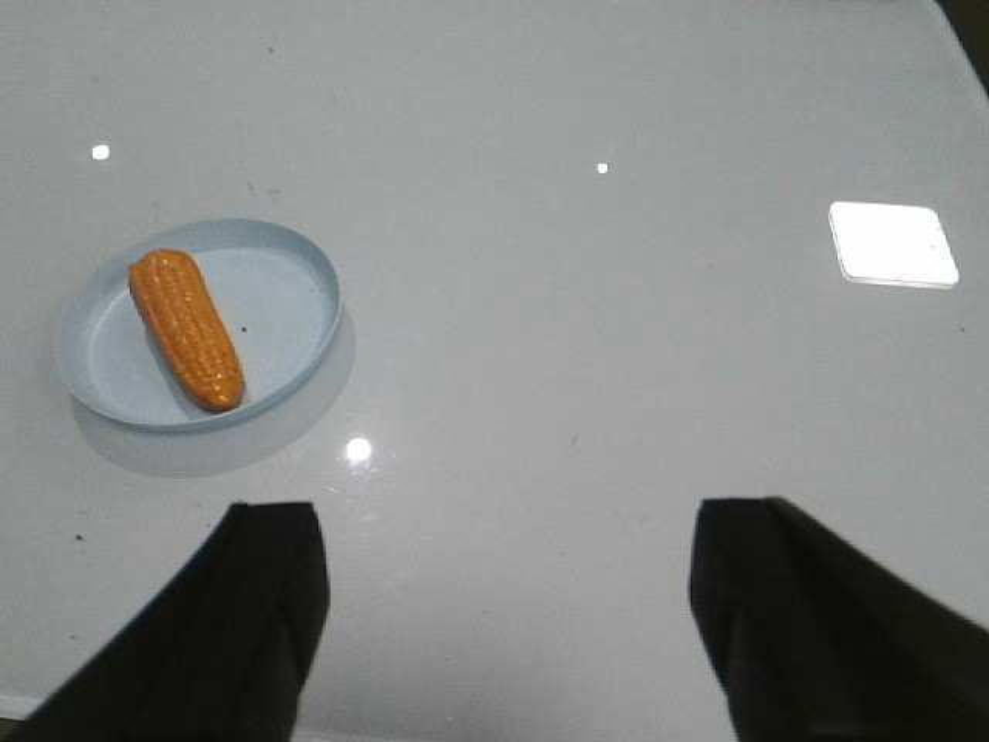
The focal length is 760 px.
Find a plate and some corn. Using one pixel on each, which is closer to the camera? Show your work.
Plate: at (272, 282), depth ≈ 55.1 cm
Corn: at (170, 292), depth ≈ 49.0 cm
Compare the depths: 49.0 < 55.1
Closer: corn
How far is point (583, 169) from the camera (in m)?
0.634
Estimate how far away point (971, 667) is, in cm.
7.3
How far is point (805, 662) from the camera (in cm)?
8.0
